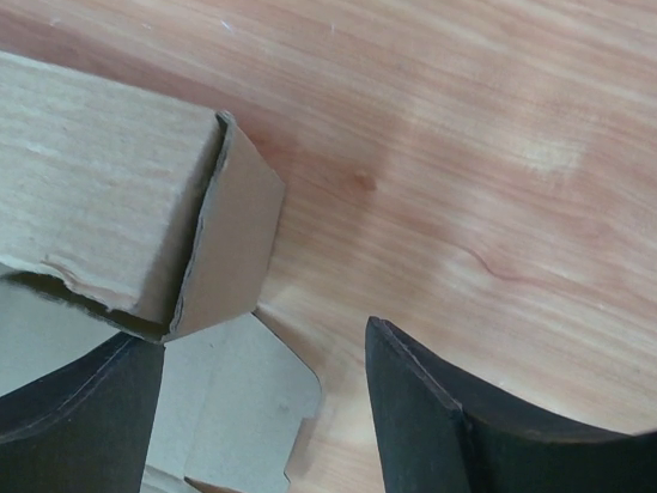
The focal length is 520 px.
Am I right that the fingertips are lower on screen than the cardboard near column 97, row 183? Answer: yes
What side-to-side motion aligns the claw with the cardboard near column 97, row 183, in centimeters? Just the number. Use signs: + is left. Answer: +3
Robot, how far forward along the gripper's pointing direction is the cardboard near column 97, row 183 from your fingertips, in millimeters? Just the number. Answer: 7
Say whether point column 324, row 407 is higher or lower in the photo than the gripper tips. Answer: lower
